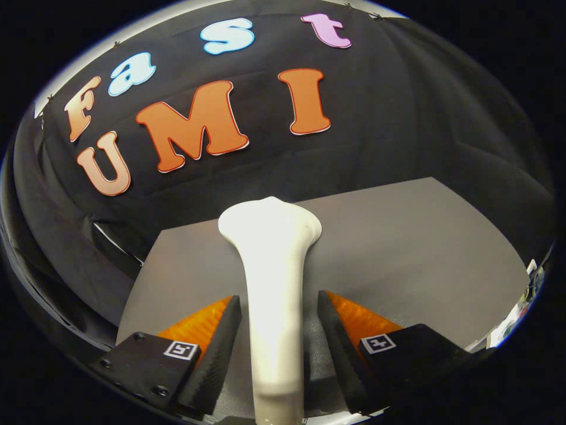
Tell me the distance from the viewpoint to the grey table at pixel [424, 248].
About 17.5cm.
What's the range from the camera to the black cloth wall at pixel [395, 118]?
About 69.0cm.
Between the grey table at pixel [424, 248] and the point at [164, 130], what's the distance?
About 81.6cm.
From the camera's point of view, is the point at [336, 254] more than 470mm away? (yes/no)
No.
